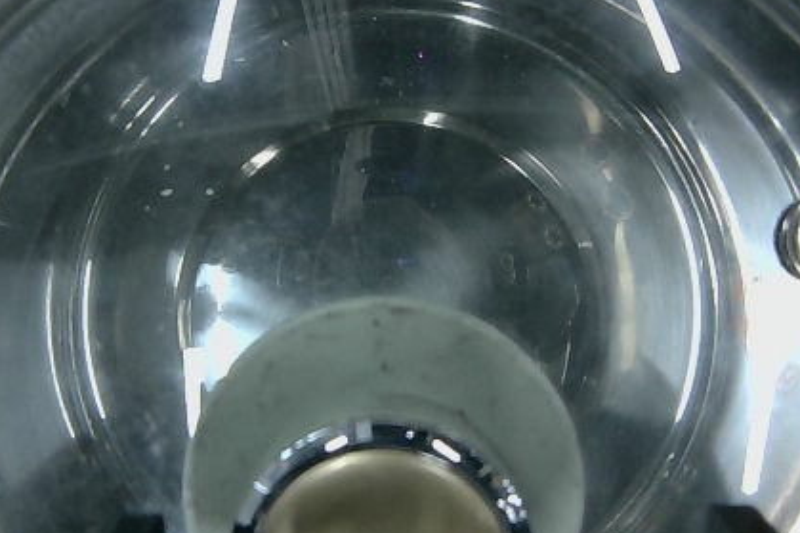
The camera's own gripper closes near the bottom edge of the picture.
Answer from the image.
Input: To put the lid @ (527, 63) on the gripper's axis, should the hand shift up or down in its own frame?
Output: Up.
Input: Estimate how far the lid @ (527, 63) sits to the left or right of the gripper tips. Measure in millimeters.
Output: Right: 32 mm.
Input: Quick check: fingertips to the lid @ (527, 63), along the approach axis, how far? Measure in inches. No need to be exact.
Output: 4 in.
